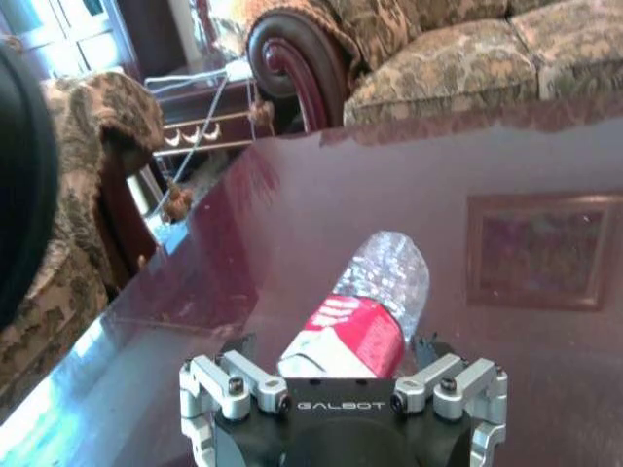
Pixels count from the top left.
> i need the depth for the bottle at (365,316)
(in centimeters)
It's 21.6 cm away.
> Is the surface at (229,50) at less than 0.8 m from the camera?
no
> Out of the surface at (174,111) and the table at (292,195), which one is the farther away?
Looks like the surface at (174,111).
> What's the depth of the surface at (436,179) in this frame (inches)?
Roughly 17.2 in.
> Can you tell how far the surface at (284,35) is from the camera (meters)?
It's roughly 1.032 m from the lens.
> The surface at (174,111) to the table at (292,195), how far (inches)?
roughly 45.1 in
